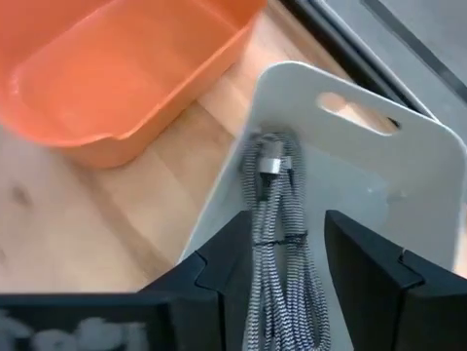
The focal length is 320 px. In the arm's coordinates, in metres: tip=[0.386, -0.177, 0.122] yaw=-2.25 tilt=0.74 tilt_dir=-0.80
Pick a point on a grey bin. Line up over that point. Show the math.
Grey bin: pixel (365, 185)
Where the gripper would land: (265, 260)
Gap right in the image ≈ 0.083 m
Gap up in the image ≈ 0.062 m
Image right, in the arm's axes = (cos(yaw), sin(yaw)) = (cos(-2.25), sin(-2.25)) = (-0.628, -0.778)
Image up, in the arm's axes = (-sin(yaw), cos(yaw)) = (0.778, -0.628)
Move = gap right × image right + gap up × image up = 0.083 × (-0.628, -0.778) + 0.062 × (0.778, -0.628) = (-0.004, -0.104) m
Target = tip + move = (0.386, -0.177) + (-0.004, -0.104) = (0.382, -0.281) m
Distance to move = √((-0.004)² + (-0.104)²) = 0.104 m
Already lined up (within 0.02 m)? 0.104 ≥ 0.02, so no
